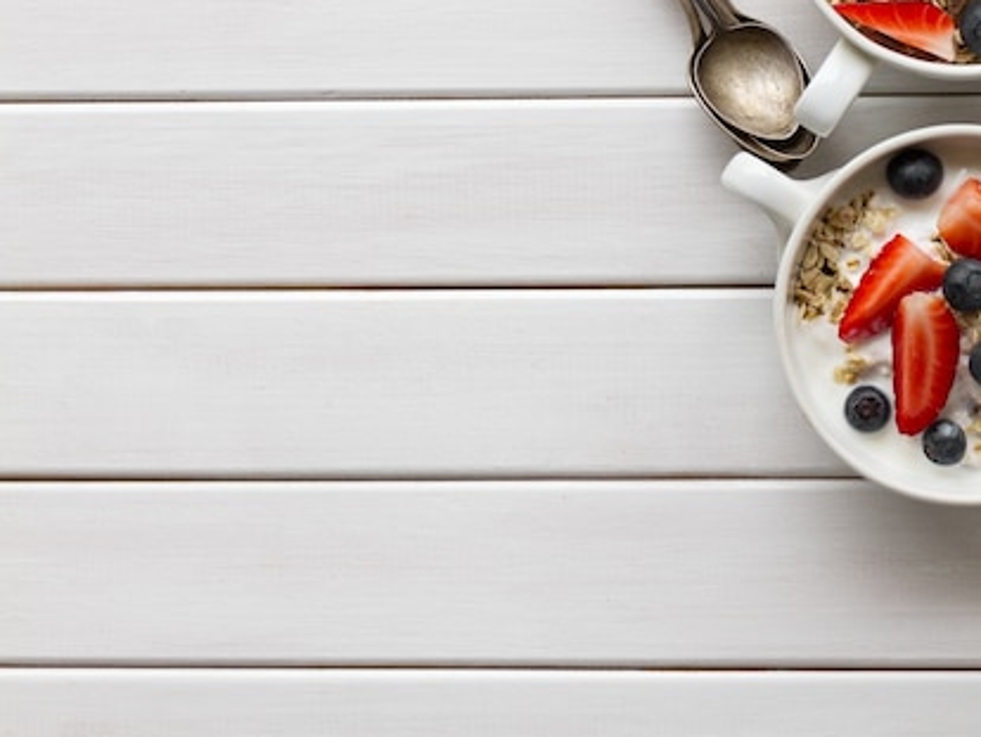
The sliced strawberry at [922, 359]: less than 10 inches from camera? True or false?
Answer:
False.
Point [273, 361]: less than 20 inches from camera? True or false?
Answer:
False.
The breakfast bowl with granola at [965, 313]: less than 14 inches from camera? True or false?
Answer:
False.
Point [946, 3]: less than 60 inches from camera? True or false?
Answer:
True.
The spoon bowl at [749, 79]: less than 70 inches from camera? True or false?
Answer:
True.
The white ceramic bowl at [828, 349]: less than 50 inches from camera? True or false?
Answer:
True.
